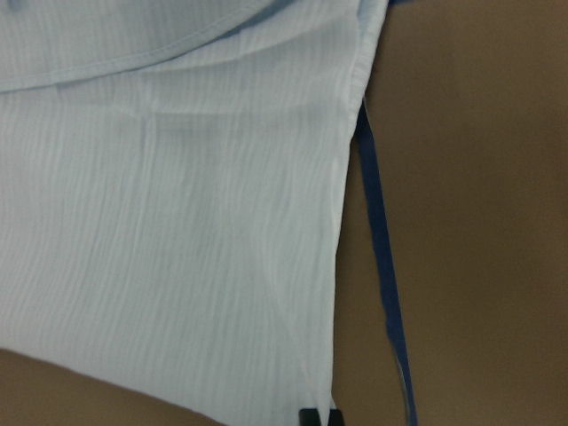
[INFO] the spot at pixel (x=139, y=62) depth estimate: 0.248 m
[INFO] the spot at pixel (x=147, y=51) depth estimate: 0.246 m
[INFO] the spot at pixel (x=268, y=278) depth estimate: 0.236 m
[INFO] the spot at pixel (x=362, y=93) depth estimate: 0.226 m
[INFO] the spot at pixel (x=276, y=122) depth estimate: 0.236 m
